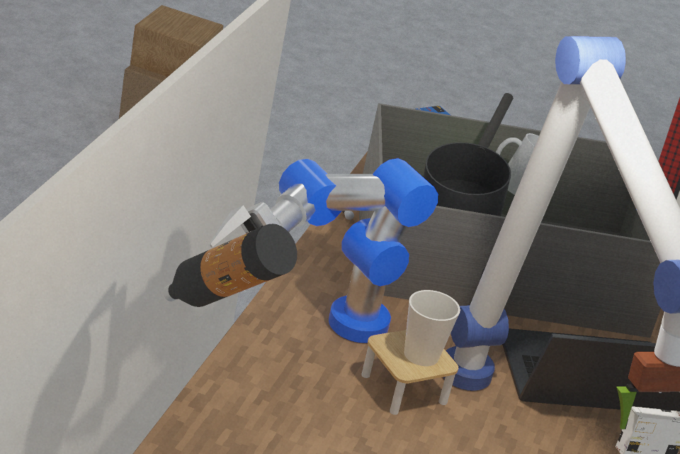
How far into the scene is pixel x=261, y=367, counting from the camera?

Roughly 2.77 metres.

distance from camera to the bottle at x=234, y=267?

Roughly 2.56 metres from the viewpoint.

In this picture, how far from the camera is the laptop at x=578, y=369?

That's 2.76 metres.

Which one is more in the foreground, the pot at x=472, y=171 or the cup at x=428, y=325?

Looks like the cup.

